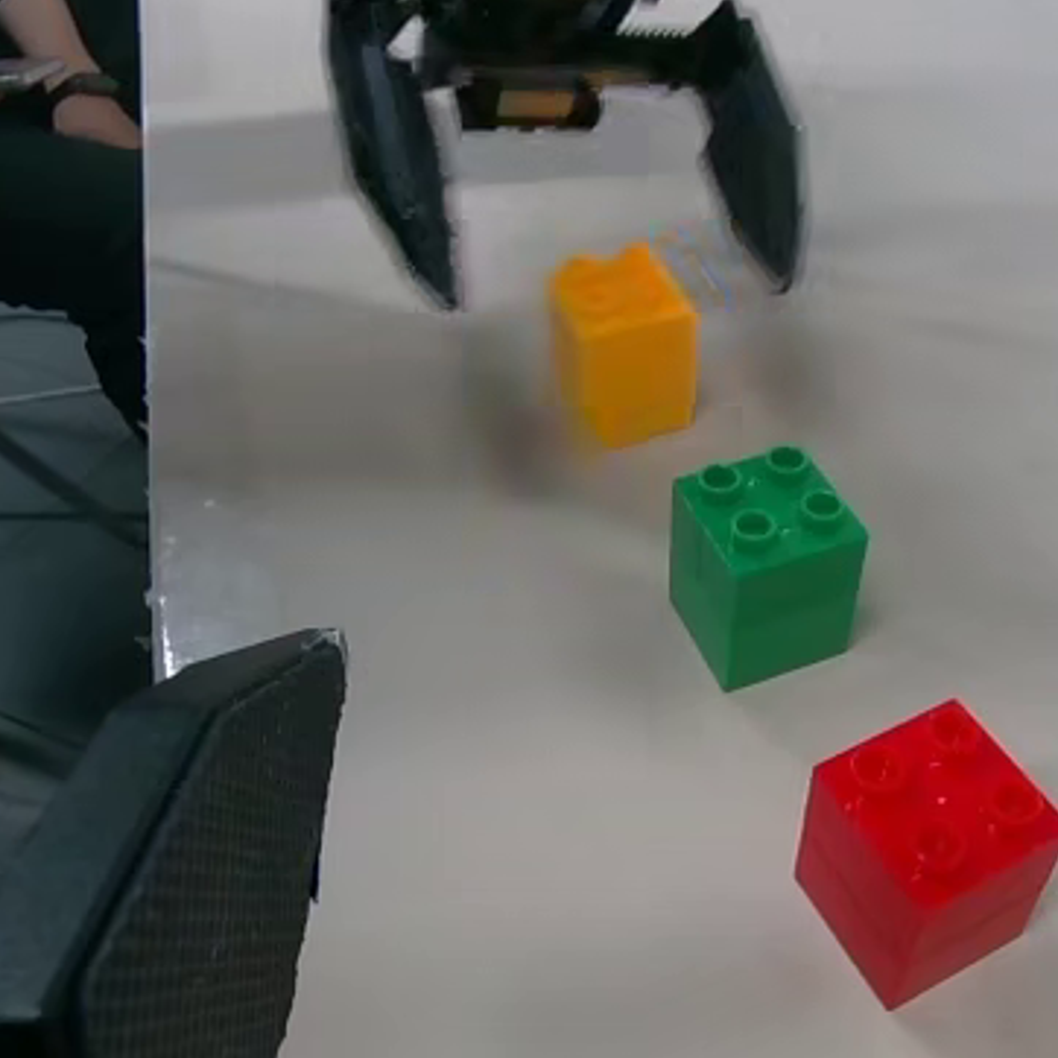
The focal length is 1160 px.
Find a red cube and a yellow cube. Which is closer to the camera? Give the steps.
Red cube: pixel (933, 849), depth ≈ 17.5 cm
Yellow cube: pixel (623, 343), depth ≈ 27.0 cm
Depths: 17.5 < 27.0
Closer: red cube
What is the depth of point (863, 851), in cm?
17.9
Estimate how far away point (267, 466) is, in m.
0.290
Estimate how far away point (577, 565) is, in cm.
26.6
